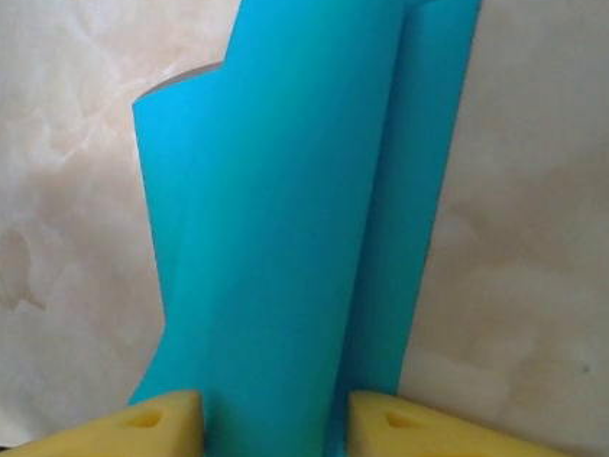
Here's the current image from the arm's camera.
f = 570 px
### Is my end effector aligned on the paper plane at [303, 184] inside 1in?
No

